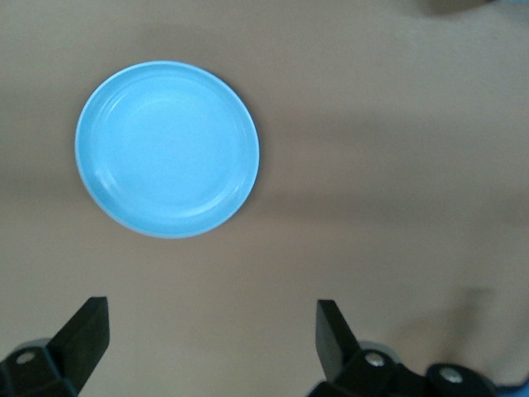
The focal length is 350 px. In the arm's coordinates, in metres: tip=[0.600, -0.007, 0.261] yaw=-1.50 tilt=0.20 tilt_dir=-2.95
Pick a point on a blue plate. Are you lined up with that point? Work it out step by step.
Blue plate: at (166, 144)
Spot straight below the gripper: (221, 162)
Gap right in the image: about -0.062 m
Gap up in the image: about 0.021 m
Image right, in the arm's axes = (cos(yaw), sin(yaw)) = (cos(-1.50), sin(-1.50)) = (0.071, -0.997)
Image up, in the arm's axes = (-sin(yaw), cos(yaw)) = (0.997, 0.071)
Move = gap right * image right + gap up * image up = -0.062 * (0.071, -0.997) + 0.021 * (0.997, 0.071) = (0.017, 0.063) m
Goal = tip + move = (0.600, -0.007) + (0.017, 0.063) = (0.617, 0.056) m
Length of the move = sqrt(0.017^2 + 0.063^2) = 0.065 m
Lined up (within 0.02 m)? 0.065 >= 0.02, so no
